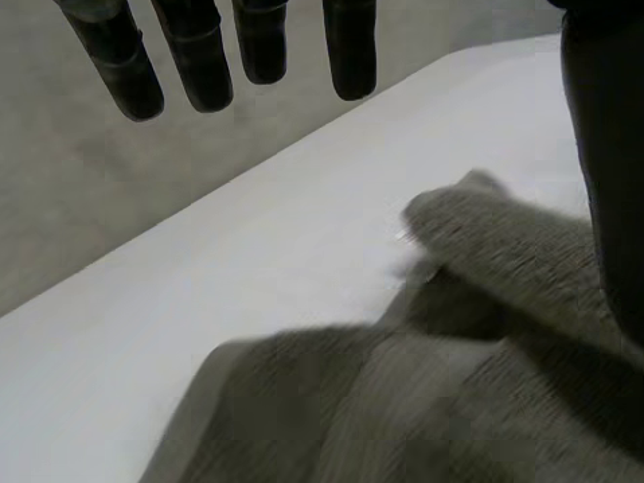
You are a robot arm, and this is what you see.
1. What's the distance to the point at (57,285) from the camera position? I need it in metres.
The camera is 0.607m from the point at (57,285).
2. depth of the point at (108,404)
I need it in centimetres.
Estimated at 35.5cm.
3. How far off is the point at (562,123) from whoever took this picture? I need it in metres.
Depth: 0.496m.
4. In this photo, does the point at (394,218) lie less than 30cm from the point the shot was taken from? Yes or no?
no
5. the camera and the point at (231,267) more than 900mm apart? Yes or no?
no
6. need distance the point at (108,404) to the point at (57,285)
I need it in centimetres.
I'd say 30.0cm.
